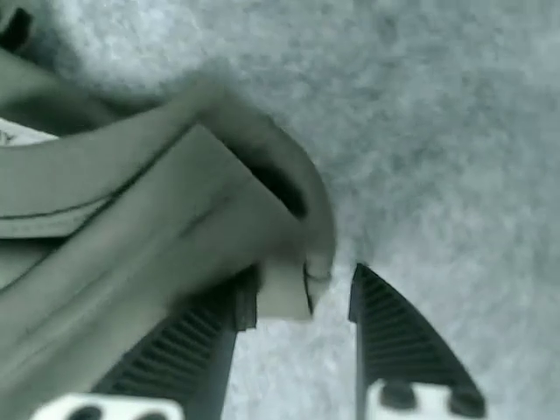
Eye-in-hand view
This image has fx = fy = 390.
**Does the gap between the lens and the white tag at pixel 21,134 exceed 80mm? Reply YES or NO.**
YES

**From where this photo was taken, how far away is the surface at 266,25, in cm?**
About 11cm from the camera.

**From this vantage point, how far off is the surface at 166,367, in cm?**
It's 9cm away.

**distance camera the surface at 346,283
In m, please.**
Roughly 0.14m from the viewpoint.

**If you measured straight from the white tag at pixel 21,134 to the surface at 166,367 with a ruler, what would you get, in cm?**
roughly 8cm

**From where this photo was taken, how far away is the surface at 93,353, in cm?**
I'd say 11cm.

